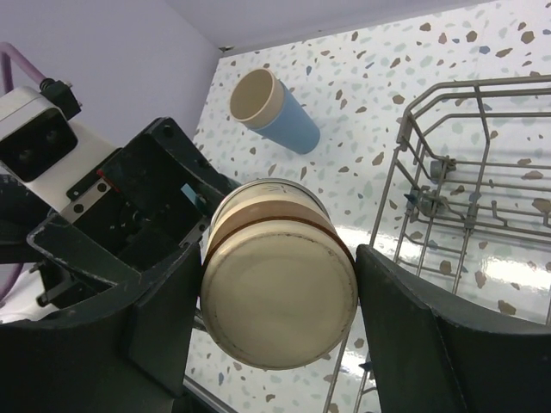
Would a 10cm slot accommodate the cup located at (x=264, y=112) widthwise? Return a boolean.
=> True
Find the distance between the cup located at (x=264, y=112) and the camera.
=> 47.9cm from the camera.
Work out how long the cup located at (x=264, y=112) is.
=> It's 16.5cm long.
